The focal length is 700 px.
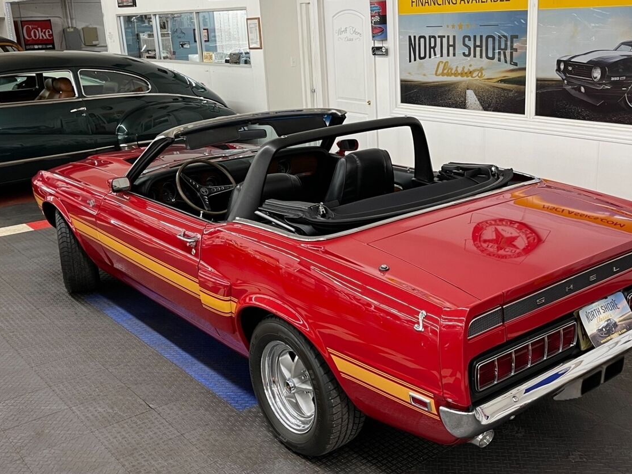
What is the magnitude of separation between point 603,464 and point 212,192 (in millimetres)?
2624

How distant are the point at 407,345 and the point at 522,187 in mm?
1566

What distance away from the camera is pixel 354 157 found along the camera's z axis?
3386 millimetres

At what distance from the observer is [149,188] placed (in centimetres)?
424

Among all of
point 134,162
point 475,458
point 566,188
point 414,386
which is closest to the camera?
point 414,386

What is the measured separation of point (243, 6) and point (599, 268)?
27.1 feet

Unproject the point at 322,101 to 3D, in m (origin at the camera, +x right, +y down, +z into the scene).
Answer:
(0.08, -1.80, 9.34)

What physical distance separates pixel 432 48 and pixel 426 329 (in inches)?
214

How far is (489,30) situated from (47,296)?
4510mm

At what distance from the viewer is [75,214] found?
477 cm

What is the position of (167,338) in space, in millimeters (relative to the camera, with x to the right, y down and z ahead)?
(-927, 641, 4445)

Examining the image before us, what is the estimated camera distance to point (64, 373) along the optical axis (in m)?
4.08

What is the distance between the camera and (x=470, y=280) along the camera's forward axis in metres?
2.49

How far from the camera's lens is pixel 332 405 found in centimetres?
281

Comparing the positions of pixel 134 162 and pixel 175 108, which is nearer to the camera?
pixel 134 162

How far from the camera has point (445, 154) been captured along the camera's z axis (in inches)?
289

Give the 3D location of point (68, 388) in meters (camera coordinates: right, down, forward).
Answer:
(-1.35, 0.83, 3.90)

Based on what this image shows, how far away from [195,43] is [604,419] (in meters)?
9.69

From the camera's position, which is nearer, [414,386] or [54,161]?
[414,386]

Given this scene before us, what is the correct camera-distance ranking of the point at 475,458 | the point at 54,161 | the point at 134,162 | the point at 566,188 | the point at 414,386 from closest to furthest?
the point at 414,386
the point at 475,458
the point at 566,188
the point at 134,162
the point at 54,161

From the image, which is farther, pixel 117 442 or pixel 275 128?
pixel 275 128

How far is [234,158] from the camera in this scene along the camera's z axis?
4.60m

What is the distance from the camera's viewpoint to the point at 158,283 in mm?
3942
